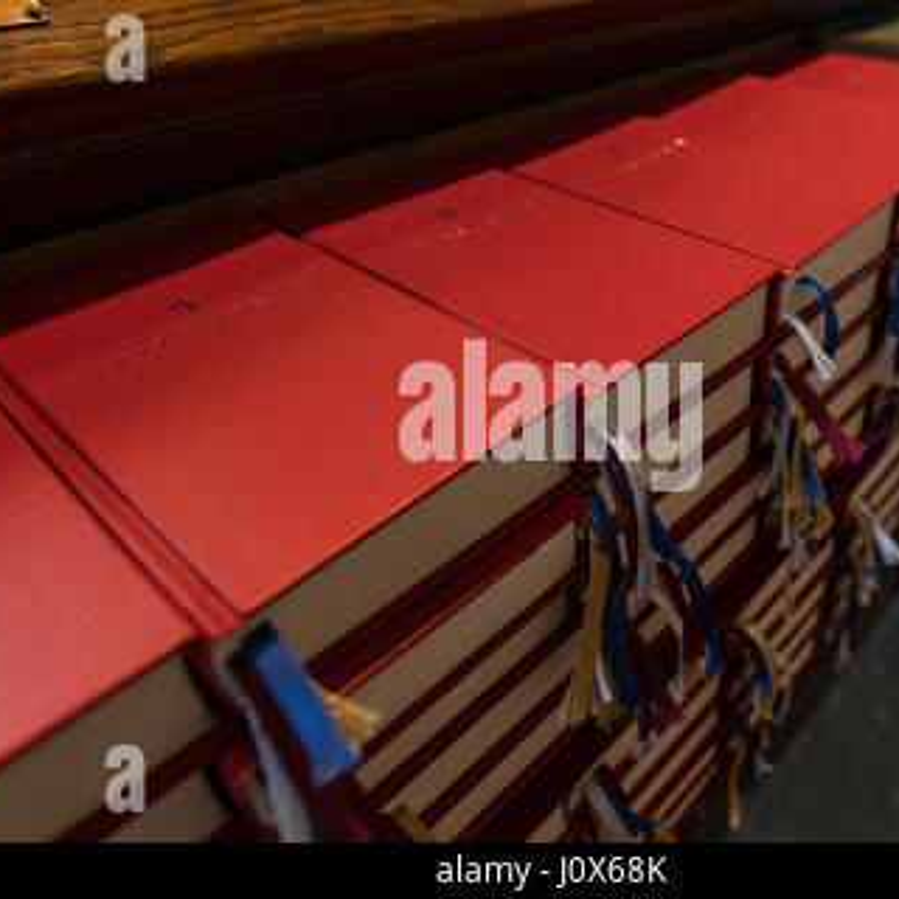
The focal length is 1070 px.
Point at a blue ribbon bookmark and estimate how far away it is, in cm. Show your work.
Location: (299, 703)
Edge pixels: (257, 627), (341, 773)
Apparent size = sqrt((341 - 257)^2 + (773 - 627)^2) = 168 px
True size: about 4.2 cm
Distance from the camera = focal length * true size / apparent size = 1070 * 4.2 / 168 = 26.8 cm
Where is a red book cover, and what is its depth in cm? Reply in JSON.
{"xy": [231, 394], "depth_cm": 32.6}
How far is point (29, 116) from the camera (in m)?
0.344
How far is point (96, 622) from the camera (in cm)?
25.9
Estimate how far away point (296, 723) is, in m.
0.265
